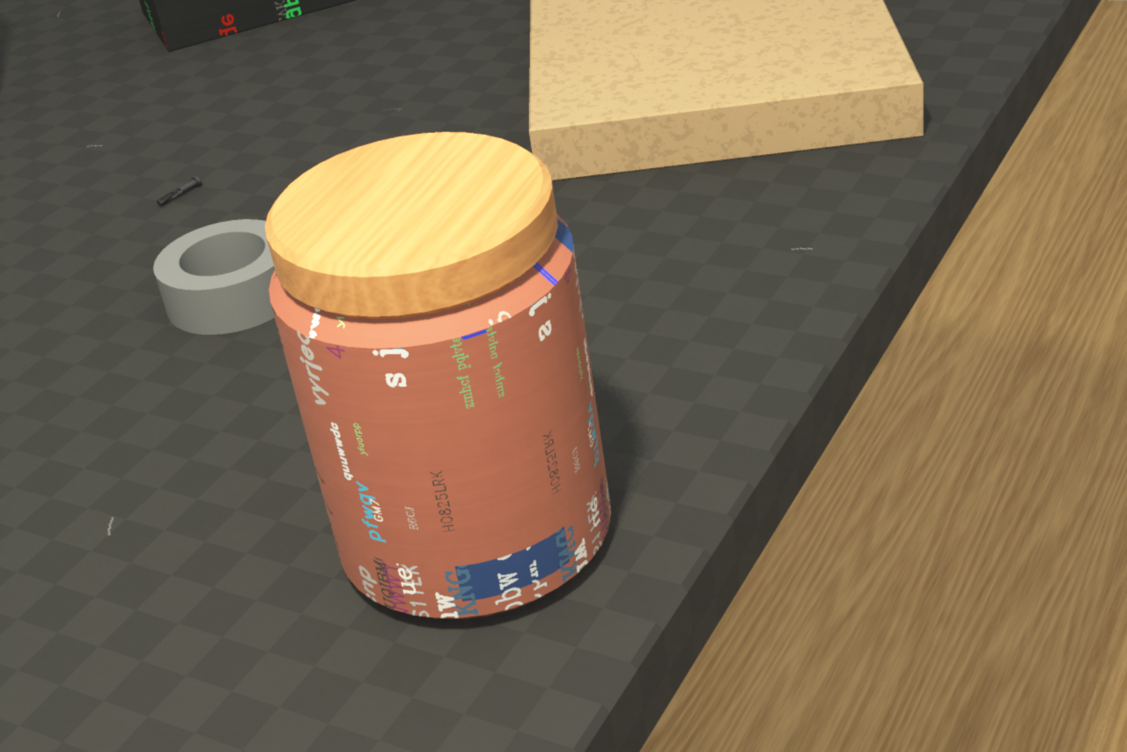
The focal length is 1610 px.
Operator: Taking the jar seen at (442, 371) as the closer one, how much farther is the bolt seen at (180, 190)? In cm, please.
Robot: 29.0 cm
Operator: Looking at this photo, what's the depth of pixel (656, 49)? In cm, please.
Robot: 68.1 cm
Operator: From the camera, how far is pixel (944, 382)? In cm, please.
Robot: 209.5 cm
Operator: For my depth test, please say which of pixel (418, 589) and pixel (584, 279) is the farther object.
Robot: Pixel (584, 279)
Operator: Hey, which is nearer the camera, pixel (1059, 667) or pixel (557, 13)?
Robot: Pixel (557, 13)
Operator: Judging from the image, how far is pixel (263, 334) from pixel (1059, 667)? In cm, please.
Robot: 128.9 cm
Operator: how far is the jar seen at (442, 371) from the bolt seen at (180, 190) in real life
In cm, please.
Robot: 32.8 cm
